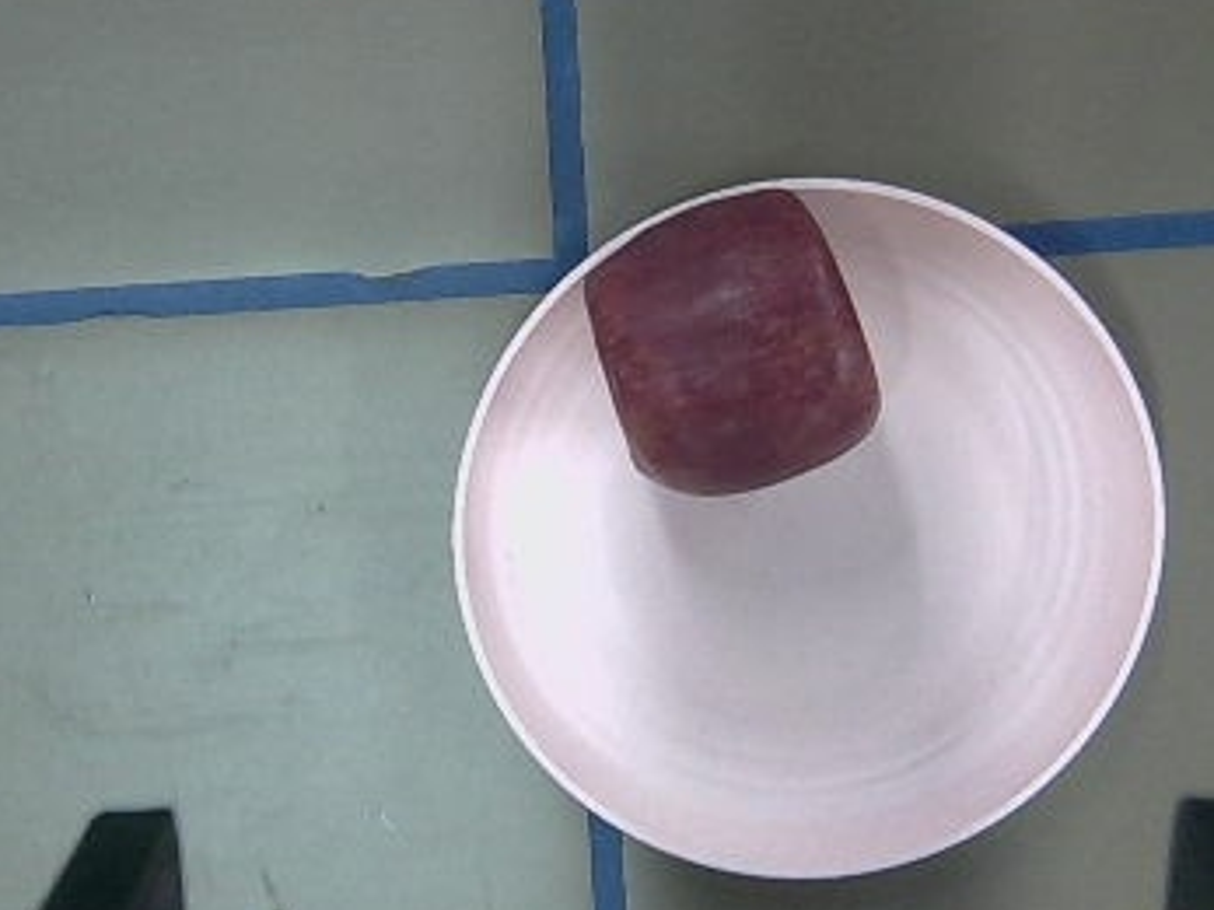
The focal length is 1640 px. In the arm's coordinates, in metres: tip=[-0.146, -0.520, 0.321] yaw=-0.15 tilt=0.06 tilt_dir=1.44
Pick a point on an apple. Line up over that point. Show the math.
Apple: pixel (739, 365)
Where the gripper would land: (624, 454)
Gap right in the image ≈ 0.028 m
Gap up in the image ≈ 0.023 m
Image right, in the arm's axes = (cos(yaw), sin(yaw)) = (cos(-0.15), sin(-0.15)) = (0.989, -0.149)
Image up, in the arm's axes = (-sin(yaw), cos(yaw)) = (0.149, 0.989)
Move = gap right × image right + gap up × image up = 0.028 × (0.989, -0.149) + 0.023 × (0.149, 0.989) = (0.031, 0.019) m
New position = tip + move = (-0.146, -0.520) + (0.031, 0.019) = (-0.115, -0.501) m
Length of the move = √(0.031² + 0.019²) = 0.036 m
Lined up before moving (within 0.02 m)? 0.036 ≥ 0.02, so no
